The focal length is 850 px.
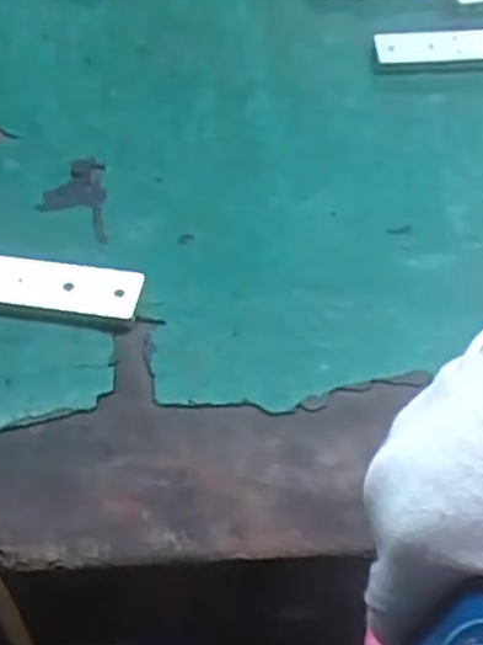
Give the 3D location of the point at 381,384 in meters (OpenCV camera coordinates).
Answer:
(0.083, 0.037, 0.500)

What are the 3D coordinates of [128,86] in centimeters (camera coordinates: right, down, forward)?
(-8.8, -18.1, 68.7)

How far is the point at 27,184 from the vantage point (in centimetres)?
60.8

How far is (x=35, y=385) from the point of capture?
1.640 feet

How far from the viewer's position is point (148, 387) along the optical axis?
50.0 cm

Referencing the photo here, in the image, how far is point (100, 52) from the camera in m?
0.723

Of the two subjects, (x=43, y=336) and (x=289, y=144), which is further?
(x=289, y=144)

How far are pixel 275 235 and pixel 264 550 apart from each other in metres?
0.235

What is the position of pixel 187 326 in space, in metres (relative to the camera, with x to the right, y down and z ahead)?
(-0.033, 0.003, 0.530)

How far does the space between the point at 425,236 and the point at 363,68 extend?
0.195 metres

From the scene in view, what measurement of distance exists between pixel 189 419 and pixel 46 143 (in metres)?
0.267

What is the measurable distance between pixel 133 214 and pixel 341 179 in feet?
0.495

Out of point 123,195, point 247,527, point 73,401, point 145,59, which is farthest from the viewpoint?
point 145,59

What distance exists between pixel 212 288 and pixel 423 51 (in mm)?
305

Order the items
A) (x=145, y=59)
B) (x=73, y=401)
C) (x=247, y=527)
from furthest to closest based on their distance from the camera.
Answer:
1. (x=145, y=59)
2. (x=73, y=401)
3. (x=247, y=527)

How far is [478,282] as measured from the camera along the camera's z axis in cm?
55.3

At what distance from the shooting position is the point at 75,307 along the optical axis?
1.752ft

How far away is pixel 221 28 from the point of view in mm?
730

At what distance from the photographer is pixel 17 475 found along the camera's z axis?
1.513 feet

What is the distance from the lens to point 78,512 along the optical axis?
1.461 feet

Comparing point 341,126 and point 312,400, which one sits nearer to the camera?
point 312,400

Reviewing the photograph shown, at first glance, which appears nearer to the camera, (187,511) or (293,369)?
(187,511)
